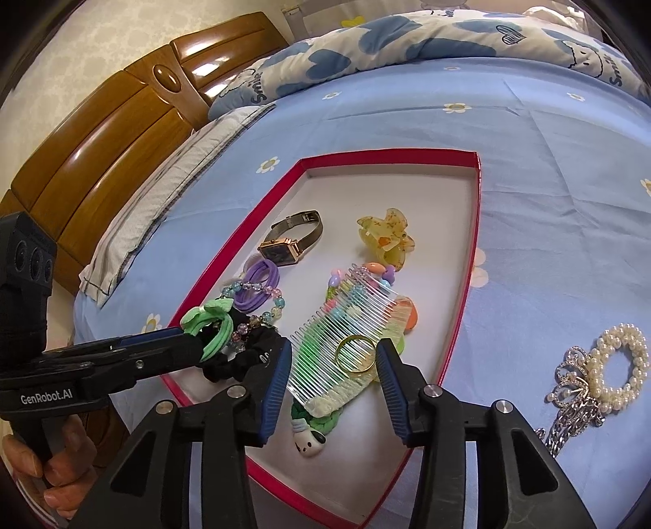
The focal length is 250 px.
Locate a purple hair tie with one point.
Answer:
[262,281]

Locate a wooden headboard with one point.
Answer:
(102, 163)

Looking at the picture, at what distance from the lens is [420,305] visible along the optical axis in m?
0.15

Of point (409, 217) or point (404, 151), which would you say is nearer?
point (409, 217)

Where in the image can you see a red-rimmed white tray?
(464,280)

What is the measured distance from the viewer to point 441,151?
20.4 centimetres

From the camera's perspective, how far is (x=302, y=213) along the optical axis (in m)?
0.25

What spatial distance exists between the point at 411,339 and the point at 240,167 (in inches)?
17.85

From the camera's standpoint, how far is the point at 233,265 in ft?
0.80

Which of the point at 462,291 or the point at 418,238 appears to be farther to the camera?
the point at 418,238

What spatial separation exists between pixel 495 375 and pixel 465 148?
243mm

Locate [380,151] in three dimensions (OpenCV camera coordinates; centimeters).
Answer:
(5.3, -13.7, 24.2)

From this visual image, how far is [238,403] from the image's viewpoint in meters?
0.07

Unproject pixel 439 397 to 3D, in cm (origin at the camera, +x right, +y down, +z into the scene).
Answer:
(3.6, 3.9, 7.2)

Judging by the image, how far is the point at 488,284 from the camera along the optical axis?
143mm

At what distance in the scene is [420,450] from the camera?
0.339 feet

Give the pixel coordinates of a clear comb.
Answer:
[349,349]

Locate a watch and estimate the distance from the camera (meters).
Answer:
(291, 240), 0.212 meters

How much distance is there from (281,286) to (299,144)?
0.30m

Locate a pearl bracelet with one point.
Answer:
(620, 362)

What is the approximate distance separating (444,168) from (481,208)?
0.06 meters

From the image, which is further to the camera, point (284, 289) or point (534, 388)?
point (284, 289)

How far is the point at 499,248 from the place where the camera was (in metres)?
0.15
